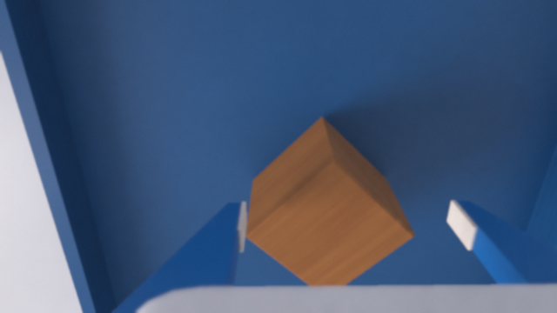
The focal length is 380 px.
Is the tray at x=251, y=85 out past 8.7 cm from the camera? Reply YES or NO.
YES.
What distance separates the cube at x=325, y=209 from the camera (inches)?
Approximately 5.4 in.
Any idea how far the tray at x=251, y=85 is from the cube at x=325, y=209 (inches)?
Approximately 2.5 in.
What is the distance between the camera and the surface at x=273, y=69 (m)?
Approximately 0.162 m.
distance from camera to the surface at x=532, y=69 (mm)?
Approximately 161 mm.
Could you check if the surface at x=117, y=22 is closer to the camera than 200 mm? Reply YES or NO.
YES.
